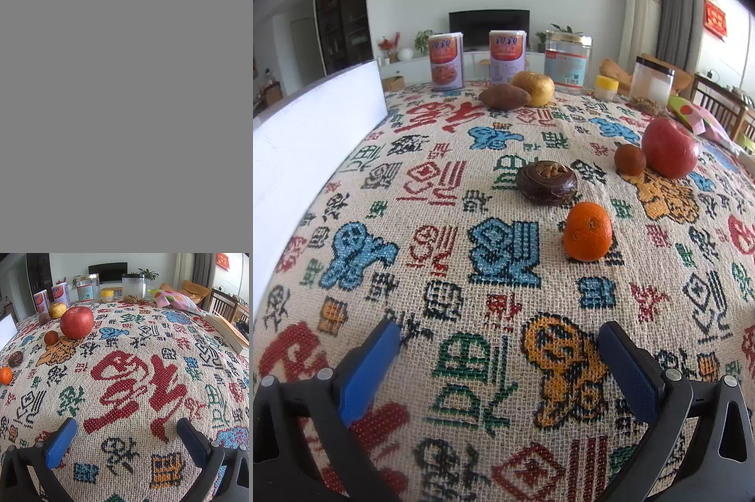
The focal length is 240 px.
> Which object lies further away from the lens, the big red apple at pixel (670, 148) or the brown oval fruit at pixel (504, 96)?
The brown oval fruit.
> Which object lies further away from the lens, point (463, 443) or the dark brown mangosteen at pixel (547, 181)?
The dark brown mangosteen at pixel (547, 181).
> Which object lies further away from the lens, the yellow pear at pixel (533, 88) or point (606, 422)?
The yellow pear at pixel (533, 88).
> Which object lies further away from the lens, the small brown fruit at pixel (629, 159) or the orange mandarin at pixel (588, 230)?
The small brown fruit.
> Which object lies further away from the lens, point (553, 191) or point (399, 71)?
Point (399, 71).
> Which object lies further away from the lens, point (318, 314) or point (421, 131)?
Point (421, 131).
